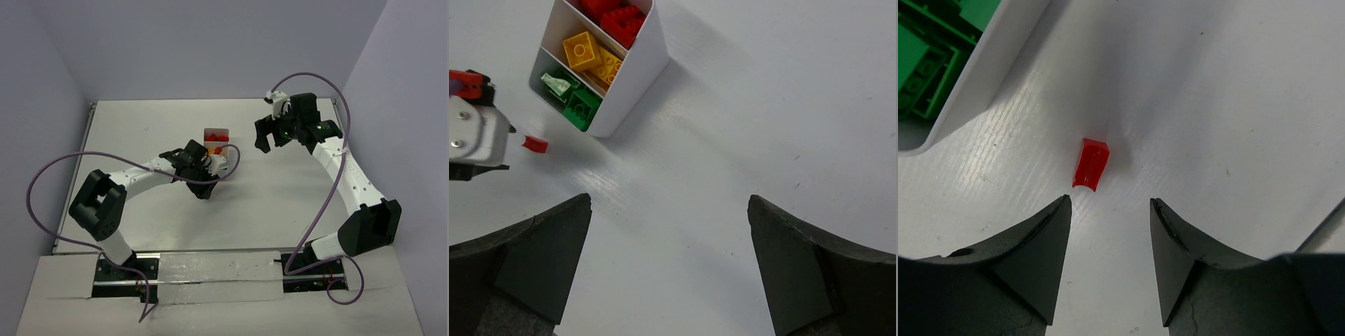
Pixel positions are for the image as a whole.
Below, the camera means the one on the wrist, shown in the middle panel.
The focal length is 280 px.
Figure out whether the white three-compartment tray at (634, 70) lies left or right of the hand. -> Left.
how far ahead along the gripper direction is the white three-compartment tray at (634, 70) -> 7.2in.
